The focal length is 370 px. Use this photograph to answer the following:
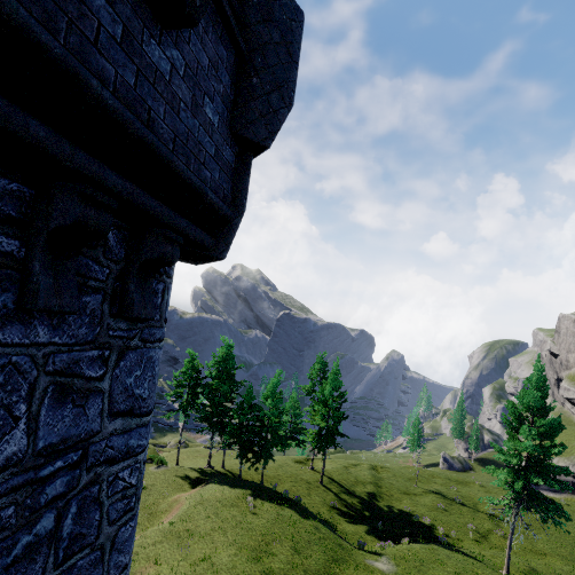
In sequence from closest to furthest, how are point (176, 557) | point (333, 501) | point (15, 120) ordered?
point (15, 120), point (176, 557), point (333, 501)

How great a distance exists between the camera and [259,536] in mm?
22431

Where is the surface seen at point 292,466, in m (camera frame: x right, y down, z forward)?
(0.53, 21.22, 41.74)

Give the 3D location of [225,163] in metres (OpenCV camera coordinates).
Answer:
(-0.69, -1.34, 4.09)

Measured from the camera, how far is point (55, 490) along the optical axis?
2.70 m

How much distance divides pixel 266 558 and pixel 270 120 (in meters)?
24.0

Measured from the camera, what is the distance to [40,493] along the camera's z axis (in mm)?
2558

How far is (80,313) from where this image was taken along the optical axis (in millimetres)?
2825

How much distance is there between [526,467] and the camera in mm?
25675

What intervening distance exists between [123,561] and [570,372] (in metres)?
88.8

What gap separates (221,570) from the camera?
18553 mm

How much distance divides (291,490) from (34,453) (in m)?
38.0

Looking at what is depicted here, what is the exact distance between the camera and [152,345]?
3.88 meters

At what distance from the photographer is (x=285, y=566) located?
787 inches

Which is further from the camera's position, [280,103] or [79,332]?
[280,103]

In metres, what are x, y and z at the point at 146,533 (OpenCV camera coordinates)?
(-9.13, 15.85, 22.17)

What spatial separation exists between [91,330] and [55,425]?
76 cm

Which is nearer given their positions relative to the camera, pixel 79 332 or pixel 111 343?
pixel 79 332

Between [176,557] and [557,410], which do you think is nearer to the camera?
[176,557]

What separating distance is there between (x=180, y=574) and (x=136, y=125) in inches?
902

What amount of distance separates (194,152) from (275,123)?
1.43 m

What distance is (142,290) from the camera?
339cm

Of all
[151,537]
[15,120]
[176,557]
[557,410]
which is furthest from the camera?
[557,410]
